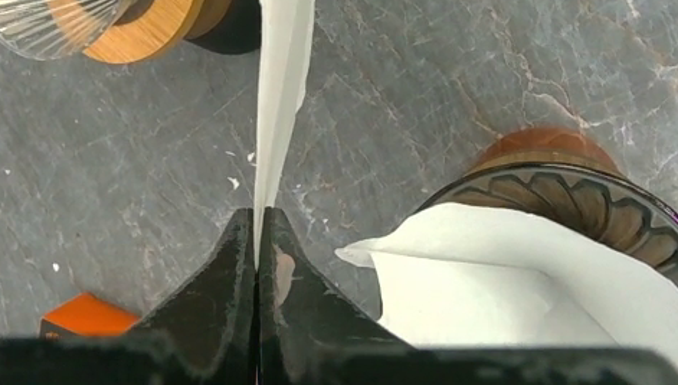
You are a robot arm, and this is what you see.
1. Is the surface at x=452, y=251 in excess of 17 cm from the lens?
yes
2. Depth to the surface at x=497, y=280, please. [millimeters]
244
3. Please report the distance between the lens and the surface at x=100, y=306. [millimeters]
517
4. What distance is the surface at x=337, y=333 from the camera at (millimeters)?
80
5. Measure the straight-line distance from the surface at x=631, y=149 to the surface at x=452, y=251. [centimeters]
21.9
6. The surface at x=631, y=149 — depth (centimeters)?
38.5
